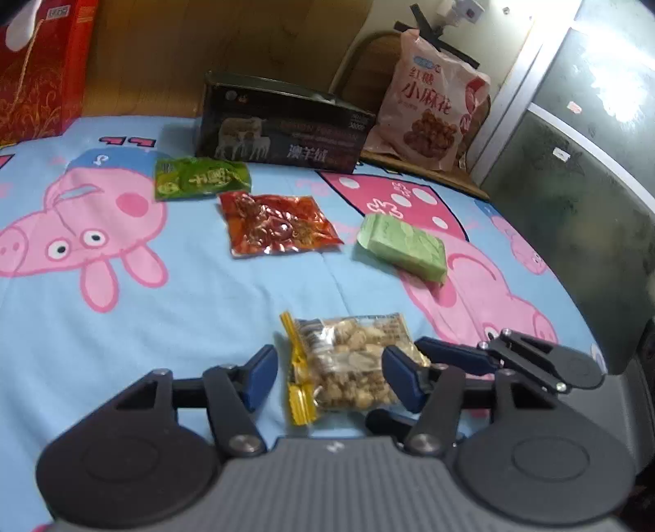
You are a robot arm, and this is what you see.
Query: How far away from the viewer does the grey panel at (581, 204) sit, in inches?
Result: About 17.6 inches.
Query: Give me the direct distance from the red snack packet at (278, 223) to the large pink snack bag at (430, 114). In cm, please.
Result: About 37.6 centimetres.
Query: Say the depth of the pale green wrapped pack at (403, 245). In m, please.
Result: About 0.251 metres.
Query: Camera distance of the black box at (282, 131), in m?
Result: About 0.297 metres.
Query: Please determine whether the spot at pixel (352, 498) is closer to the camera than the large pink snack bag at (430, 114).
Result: Yes.
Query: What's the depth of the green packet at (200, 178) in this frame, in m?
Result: About 0.235 metres.
